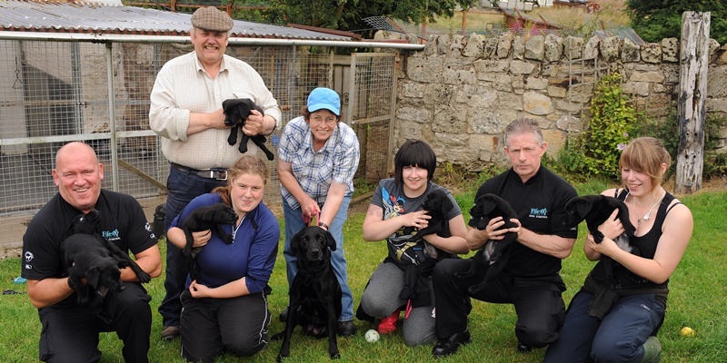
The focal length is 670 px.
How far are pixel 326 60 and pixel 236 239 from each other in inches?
187

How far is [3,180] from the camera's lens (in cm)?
646

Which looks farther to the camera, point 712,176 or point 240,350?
point 712,176

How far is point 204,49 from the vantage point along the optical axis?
4.26 m

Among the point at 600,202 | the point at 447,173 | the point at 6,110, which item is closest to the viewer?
the point at 600,202

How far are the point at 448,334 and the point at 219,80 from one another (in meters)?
2.22

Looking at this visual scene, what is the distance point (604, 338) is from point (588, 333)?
0.74ft

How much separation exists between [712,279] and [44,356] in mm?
4985

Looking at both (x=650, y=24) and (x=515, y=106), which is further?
(x=650, y=24)

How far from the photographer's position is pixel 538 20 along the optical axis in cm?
1825

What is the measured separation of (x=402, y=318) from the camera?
481cm

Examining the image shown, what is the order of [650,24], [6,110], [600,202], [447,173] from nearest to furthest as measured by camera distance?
[600,202], [6,110], [447,173], [650,24]

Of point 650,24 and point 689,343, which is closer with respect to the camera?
point 689,343

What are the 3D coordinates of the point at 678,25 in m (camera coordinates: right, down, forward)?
(5.58, -2.76, 11.88)

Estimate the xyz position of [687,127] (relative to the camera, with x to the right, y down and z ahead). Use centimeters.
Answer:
(401, -67, 828)

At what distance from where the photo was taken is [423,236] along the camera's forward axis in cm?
438

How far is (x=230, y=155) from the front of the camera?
4387 mm

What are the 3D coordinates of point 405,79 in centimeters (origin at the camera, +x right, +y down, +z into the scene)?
(60, -144, 943)

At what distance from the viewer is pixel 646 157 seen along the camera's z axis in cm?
366

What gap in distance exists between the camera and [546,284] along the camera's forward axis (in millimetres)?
4141

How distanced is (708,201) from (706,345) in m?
4.10

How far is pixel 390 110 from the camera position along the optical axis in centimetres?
945

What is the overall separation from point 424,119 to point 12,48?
5260 mm
